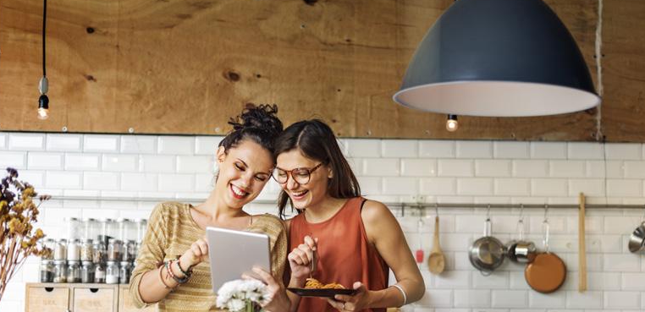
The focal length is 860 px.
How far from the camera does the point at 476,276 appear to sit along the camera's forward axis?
5604 millimetres

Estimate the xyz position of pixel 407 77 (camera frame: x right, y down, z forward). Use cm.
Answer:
(27, -25, 276)

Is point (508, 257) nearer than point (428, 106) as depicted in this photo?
No

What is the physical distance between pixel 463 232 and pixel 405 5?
5.13 feet

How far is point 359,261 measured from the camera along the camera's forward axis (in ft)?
10.0

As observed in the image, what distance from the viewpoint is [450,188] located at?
5.67 m

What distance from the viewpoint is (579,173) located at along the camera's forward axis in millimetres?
5695

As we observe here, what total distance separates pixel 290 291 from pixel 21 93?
3578mm

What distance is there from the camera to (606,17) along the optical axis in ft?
18.9

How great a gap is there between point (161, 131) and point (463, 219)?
2.07m

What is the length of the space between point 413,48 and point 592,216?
5.32 ft

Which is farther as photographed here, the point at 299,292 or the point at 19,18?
the point at 19,18

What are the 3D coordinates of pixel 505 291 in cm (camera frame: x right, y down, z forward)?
(120, 88, 560)

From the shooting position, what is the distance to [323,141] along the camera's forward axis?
3082 millimetres

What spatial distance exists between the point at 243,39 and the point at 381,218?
2.93m

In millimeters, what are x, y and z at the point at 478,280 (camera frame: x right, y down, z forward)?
(1020, 812, 5600)

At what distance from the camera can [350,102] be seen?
5703mm

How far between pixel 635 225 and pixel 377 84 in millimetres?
1942

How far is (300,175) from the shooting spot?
9.91 ft

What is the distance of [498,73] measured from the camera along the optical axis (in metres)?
2.49

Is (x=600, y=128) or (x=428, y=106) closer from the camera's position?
(x=428, y=106)
